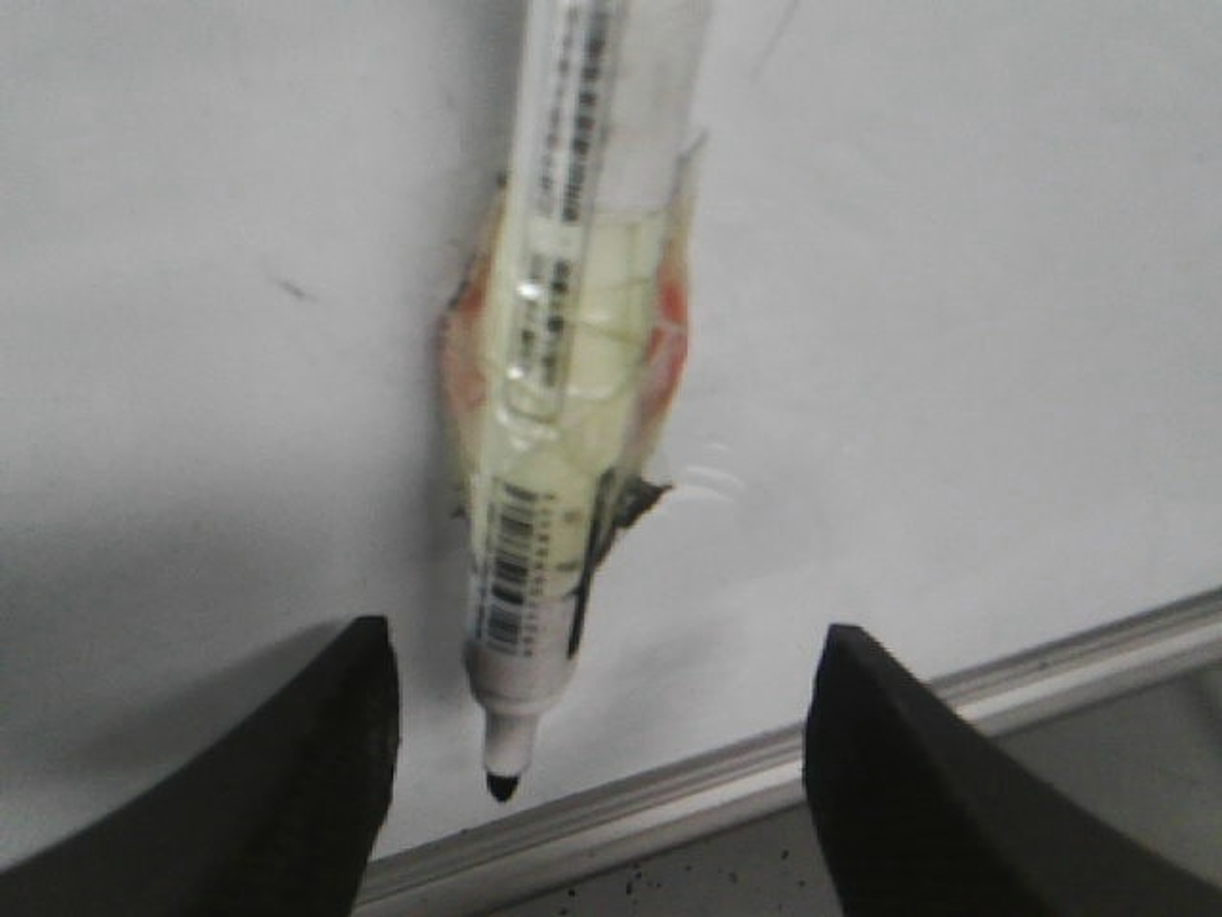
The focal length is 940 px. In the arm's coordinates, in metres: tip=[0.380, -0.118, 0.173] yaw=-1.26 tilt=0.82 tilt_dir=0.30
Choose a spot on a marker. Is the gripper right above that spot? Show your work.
Marker: at (556, 381)
Going straight down, the gripper lands at: (592, 743)
Offset right in the picture ≈ -0.007 m
Offset up in the picture ≈ 0.023 m
Picture right, in the arm's axes = (cos(yaw), sin(yaw)) = (cos(-1.26), sin(-1.26)) = (0.306, -0.952)
Picture up, in the arm's axes = (-sin(yaw), cos(yaw)) = (0.952, 0.306)
Move = offset right × picture right + offset up × picture up = -0.007 × (0.306, -0.952) + 0.023 × (0.952, 0.306) = (0.020, 0.014) m
New position = tip + move = (0.380, -0.118) + (0.020, 0.014) = (0.400, -0.104) m
Length of the move = √(0.020² + 0.014²) = 0.024 m
Lined up (within 0.02 m)? 0.024 ≥ 0.02, so no
